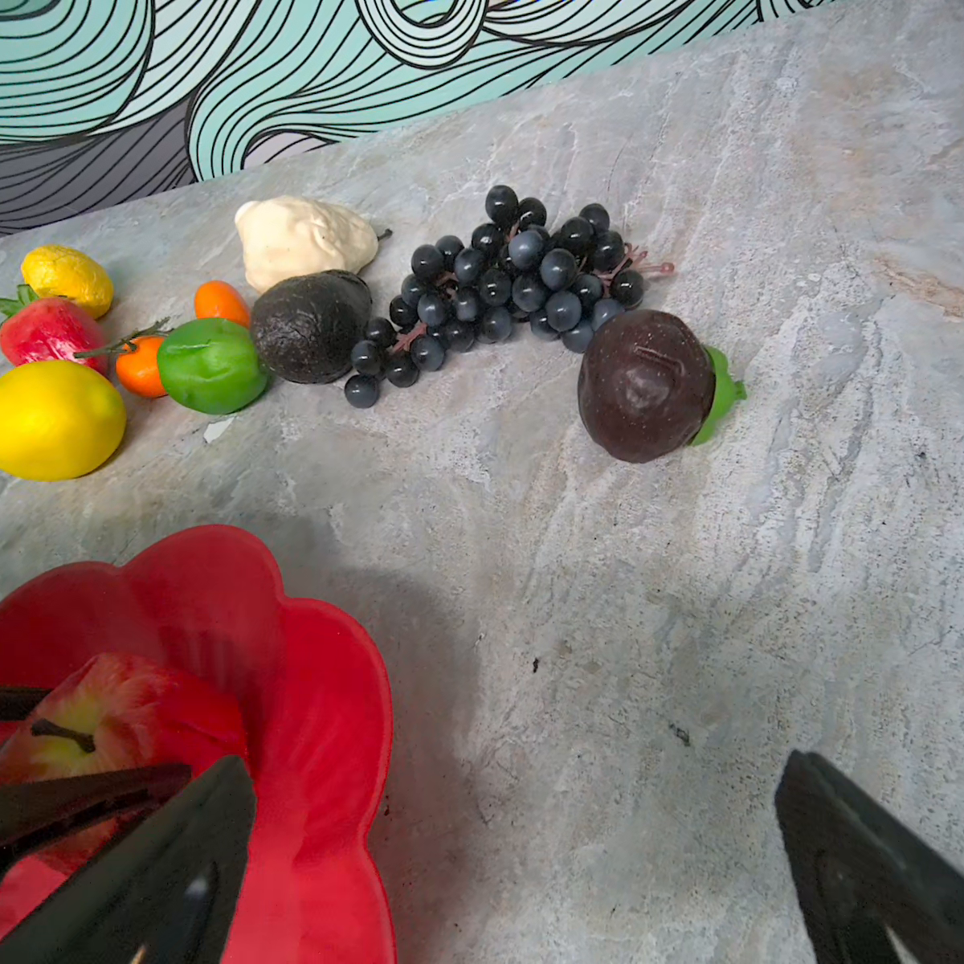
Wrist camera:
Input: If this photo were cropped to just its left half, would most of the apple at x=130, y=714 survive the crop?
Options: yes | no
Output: yes
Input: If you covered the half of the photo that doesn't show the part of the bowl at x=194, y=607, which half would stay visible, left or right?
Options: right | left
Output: left
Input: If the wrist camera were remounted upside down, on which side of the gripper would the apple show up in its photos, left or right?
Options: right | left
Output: right
